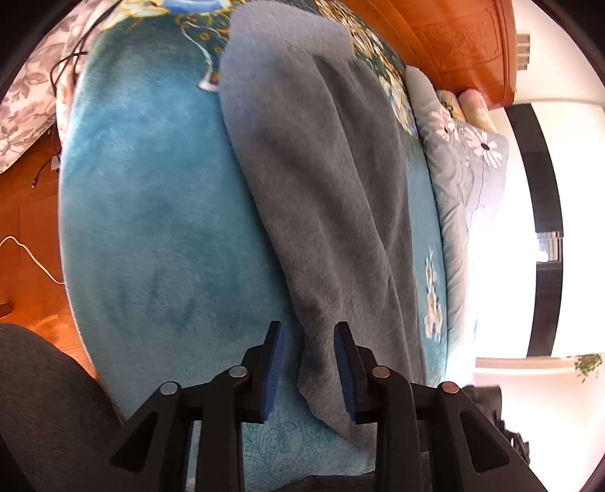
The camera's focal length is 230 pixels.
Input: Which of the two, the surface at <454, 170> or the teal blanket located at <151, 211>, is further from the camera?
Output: surface at <454, 170>
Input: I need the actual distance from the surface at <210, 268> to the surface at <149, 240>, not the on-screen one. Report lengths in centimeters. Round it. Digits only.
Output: 4
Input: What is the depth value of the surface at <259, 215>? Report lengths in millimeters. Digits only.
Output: 137
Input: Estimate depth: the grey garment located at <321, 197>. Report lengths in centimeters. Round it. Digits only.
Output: 15
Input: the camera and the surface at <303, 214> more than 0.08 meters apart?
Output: yes
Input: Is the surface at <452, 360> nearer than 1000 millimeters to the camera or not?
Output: yes
